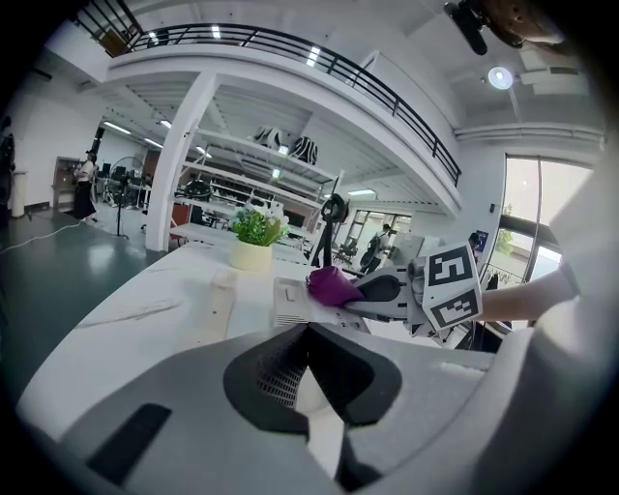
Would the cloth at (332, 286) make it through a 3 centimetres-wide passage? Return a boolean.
False
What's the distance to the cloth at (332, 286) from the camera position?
23 centimetres from the camera.
